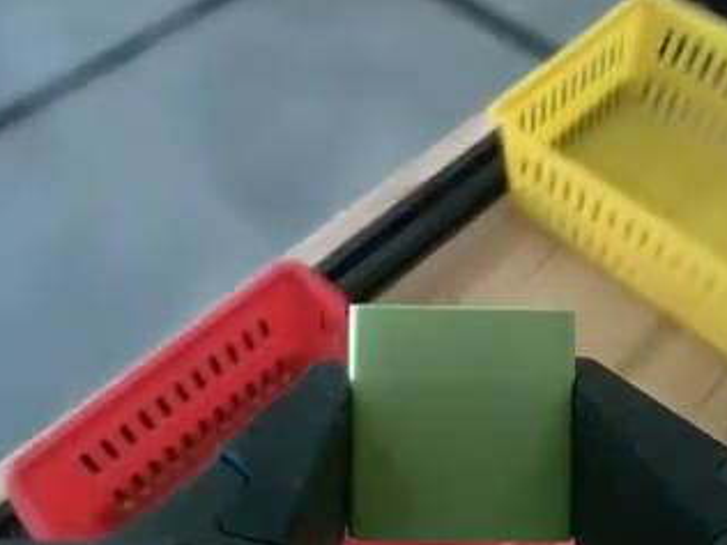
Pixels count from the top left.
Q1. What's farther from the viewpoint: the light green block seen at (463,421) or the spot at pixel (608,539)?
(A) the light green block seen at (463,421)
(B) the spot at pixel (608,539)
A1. A

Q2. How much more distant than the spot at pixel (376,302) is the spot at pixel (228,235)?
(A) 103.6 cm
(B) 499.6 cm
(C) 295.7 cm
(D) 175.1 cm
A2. A

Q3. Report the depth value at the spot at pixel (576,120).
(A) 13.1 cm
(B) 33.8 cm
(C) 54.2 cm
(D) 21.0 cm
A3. B

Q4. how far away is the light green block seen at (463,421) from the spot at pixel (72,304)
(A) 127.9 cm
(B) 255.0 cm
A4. A

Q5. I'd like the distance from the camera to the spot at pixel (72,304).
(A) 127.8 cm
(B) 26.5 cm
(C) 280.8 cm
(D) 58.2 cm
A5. A

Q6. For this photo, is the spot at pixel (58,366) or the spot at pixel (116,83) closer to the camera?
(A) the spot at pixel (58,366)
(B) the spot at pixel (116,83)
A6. A

